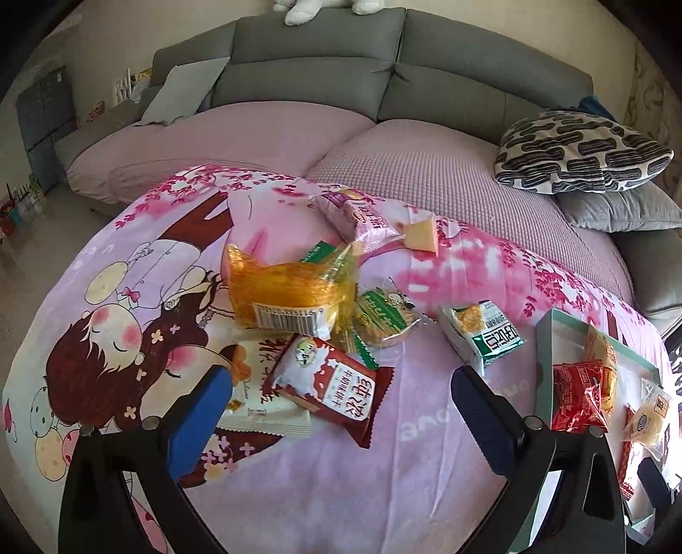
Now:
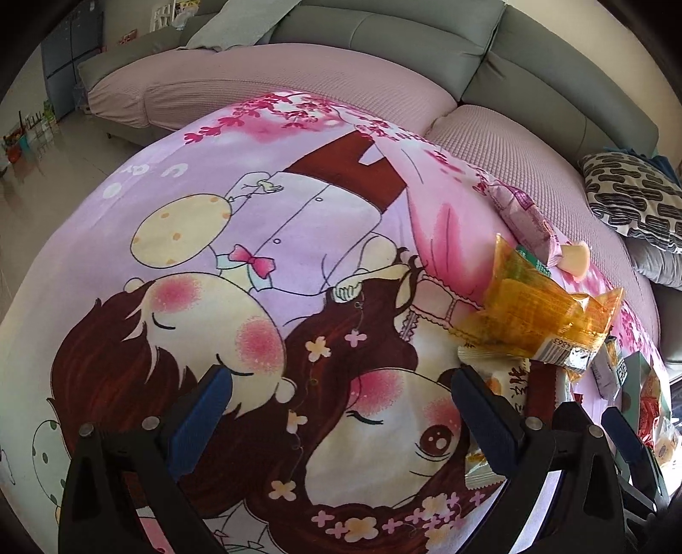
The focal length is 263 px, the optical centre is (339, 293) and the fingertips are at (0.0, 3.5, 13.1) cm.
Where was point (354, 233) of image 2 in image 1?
[181, 269]
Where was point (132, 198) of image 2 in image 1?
[87, 268]
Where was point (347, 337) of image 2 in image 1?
[170, 329]
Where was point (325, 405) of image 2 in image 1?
[156, 366]
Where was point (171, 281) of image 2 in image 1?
[100, 310]
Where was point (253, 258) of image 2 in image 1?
[131, 293]
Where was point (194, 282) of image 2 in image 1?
[108, 308]
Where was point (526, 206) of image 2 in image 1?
[340, 204]
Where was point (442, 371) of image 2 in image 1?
[224, 346]
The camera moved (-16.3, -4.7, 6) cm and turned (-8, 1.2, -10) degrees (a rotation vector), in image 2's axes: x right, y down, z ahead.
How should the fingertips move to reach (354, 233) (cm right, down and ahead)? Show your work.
Same point in image 1: (181, 269)
Lens distortion: too large to triangulate
Depth by eye ~ 15.9 cm
Right of the camera = (x - centre x) * depth / focal length = (354 - 339) * 15.9 / 263 = 0.9 cm
Down from the camera = (y - centre y) * depth / focal length = (233 - 293) * 15.9 / 263 = -3.6 cm
From the fingertips = (right, down, depth) - fingertips = (0.9, -3.6, 15.9) - (0.0, 3.5, 13.1) = (0.9, -7.1, 2.8) cm
Between the fingers? no
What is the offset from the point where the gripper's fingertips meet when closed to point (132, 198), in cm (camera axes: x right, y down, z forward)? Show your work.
Same point in image 1: (87, 268)
Lens distortion: too large to triangulate
Depth by eye ~ 14.1 cm
Right of the camera ~ -15.5 cm
Down from the camera ~ -7.1 cm
From the fingertips = (right, down, depth) - fingertips = (-15.5, -7.1, 14.1) - (0.0, 3.5, 13.1) = (-15.5, -10.6, 1.0) cm
Between the fingers? no
